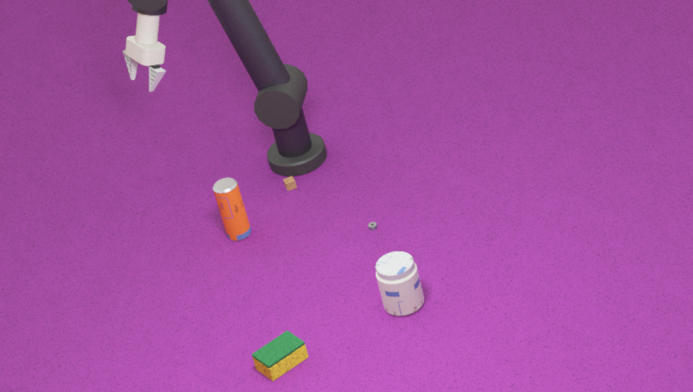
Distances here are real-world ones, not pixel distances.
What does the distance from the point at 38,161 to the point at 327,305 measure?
1.025 metres

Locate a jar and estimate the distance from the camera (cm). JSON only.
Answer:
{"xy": [399, 283], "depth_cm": 334.8}

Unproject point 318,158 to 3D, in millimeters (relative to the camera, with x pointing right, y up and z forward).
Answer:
(-62, 82, 3879)

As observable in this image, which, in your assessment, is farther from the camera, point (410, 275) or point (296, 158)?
point (296, 158)

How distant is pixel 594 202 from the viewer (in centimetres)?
357.3

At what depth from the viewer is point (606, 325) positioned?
3251 millimetres

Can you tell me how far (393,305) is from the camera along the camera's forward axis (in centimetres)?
338.3

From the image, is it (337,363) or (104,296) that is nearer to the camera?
(337,363)

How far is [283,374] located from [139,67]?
1360mm

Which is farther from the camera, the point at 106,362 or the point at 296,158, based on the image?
the point at 296,158

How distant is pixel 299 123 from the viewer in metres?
3.845

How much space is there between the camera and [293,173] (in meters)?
3.873

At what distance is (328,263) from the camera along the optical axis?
3.591 meters

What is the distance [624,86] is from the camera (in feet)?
12.794

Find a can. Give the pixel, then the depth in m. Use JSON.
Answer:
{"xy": [232, 209], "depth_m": 3.673}

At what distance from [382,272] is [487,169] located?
0.502 m

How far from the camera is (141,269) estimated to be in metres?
3.711

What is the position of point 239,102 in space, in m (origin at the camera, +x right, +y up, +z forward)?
(-0.256, 0.224, 4.196)

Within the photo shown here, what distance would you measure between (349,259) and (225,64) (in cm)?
94.8
